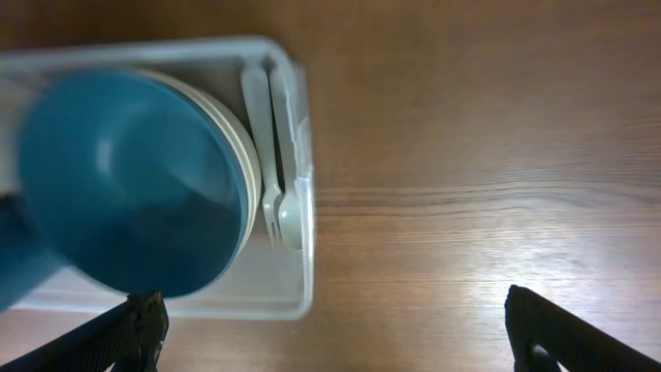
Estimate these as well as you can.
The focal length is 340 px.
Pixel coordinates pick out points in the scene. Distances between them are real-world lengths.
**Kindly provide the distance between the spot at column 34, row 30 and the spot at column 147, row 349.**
34.6 cm

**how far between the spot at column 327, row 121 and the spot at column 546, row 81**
17.4 cm

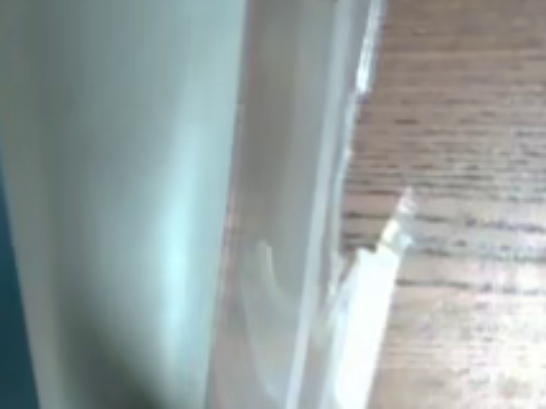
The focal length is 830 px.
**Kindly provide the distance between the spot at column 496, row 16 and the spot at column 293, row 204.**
6.6 cm

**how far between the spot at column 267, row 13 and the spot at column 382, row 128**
4.3 cm

